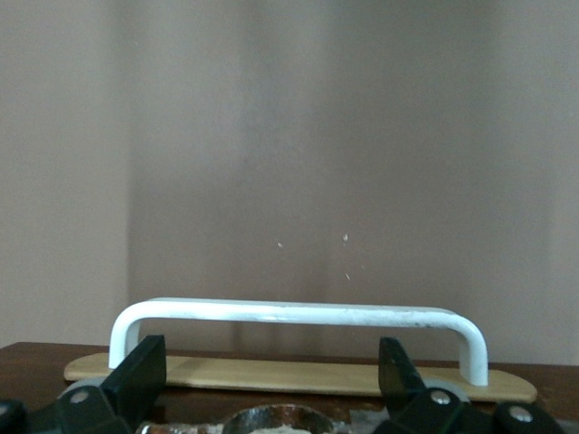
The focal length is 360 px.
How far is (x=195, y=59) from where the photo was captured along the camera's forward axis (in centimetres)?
30.6

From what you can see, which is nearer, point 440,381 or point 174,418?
point 174,418

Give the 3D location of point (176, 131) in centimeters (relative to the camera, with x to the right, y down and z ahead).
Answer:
(-9.7, -7.3, 30.9)

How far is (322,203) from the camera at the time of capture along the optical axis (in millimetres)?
301

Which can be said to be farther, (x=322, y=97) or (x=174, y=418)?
(x=322, y=97)

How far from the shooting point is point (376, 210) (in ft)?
0.978

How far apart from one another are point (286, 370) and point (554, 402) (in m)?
0.127

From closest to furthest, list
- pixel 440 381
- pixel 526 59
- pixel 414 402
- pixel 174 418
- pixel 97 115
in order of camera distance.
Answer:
pixel 414 402, pixel 174 418, pixel 440 381, pixel 526 59, pixel 97 115

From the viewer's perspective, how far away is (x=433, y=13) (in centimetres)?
28.9

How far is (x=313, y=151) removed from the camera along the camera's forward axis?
0.986 feet

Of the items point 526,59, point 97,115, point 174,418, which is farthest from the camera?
point 97,115

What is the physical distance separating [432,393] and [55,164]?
1.120 feet

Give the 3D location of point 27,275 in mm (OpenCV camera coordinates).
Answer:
(-234, 52, 323)

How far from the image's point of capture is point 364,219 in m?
0.299

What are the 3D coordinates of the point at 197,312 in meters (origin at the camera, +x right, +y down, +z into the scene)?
(-0.043, 0.045, 0.170)

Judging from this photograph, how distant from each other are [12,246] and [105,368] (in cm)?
22.3

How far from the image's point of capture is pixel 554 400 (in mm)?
168

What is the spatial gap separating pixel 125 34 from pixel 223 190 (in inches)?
6.25

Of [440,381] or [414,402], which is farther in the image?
[440,381]

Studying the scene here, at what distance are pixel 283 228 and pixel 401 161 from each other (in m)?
0.112

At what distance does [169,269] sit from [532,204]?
1.012 feet

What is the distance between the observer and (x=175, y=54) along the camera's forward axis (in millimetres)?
307

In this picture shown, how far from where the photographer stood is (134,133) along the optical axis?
1.023ft
